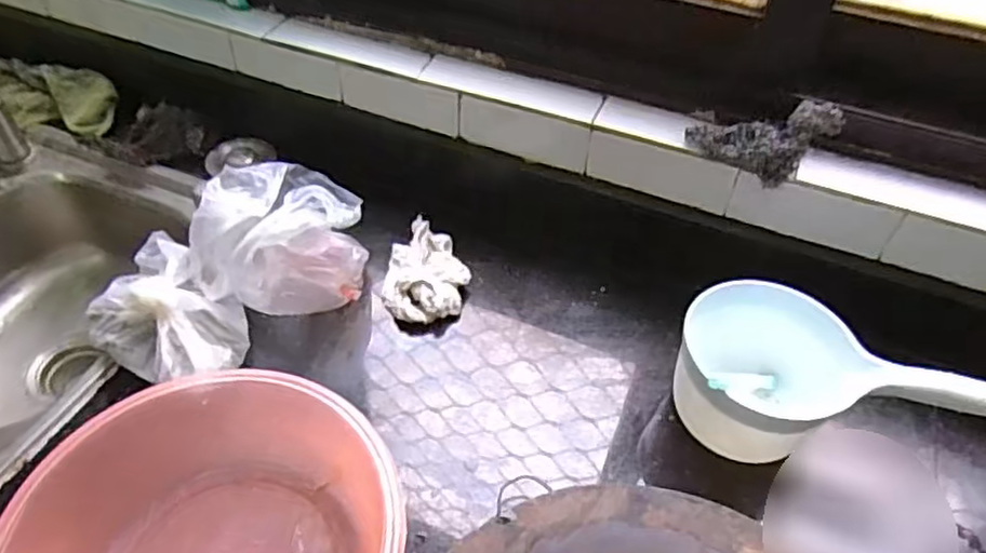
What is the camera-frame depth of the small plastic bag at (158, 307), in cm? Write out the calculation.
Opposite edges: (134, 259), (245, 356)
Actual size across the line of sight ≈ 14.4 cm
Apparent size = sqrt((245 - 134)^2 + (356 - 259)^2) = 147 px
Focal length ≈ 700 px
Distance = focal length * actual size / apparent size = 700 * 14.4 / 147 = 68.6 cm
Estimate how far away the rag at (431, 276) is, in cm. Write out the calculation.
Opposite edges: (421, 215), (421, 324)
Actual size across the line of sight ≈ 12.0 cm
Apparent size = 324 - 215 = 109 px
Distance = focal length * actual size / apparent size = 700 * 12.0 / 109 = 77.1 cm
